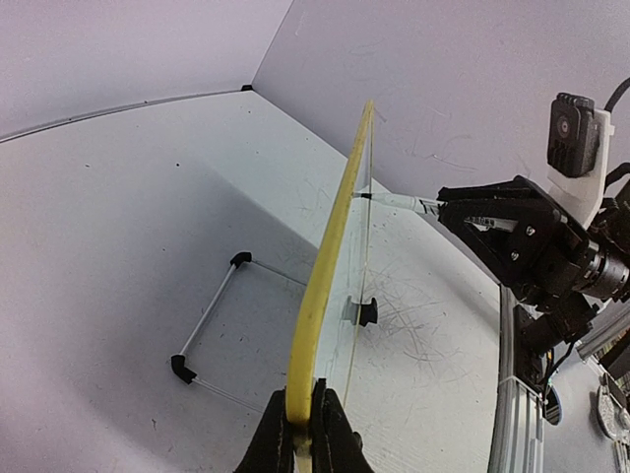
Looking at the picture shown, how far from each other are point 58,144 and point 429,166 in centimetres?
64.4

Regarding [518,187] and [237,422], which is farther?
[237,422]

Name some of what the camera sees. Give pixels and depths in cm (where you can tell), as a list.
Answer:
- marker (399, 202): 21.4 cm
- wire stand (205, 313)
- board (330, 261): 9.5 cm

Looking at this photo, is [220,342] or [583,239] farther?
[220,342]

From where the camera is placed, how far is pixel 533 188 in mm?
205

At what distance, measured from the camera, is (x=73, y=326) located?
218 millimetres

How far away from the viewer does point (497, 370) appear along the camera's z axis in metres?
0.43

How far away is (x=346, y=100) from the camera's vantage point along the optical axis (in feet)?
2.21

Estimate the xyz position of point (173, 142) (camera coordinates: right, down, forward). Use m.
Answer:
(-0.193, -0.128, 0.451)

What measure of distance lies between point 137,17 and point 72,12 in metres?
0.11

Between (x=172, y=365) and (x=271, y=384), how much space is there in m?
0.09

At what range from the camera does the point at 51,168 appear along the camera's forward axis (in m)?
0.31

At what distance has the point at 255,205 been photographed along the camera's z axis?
43.7 cm

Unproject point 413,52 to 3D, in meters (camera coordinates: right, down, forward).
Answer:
(0.210, -0.348, 0.573)

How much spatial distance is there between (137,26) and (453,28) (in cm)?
55.4

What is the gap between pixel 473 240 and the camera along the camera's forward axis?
0.676 ft

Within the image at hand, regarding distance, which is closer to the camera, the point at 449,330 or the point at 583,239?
the point at 583,239

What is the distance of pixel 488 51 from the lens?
50.4 cm
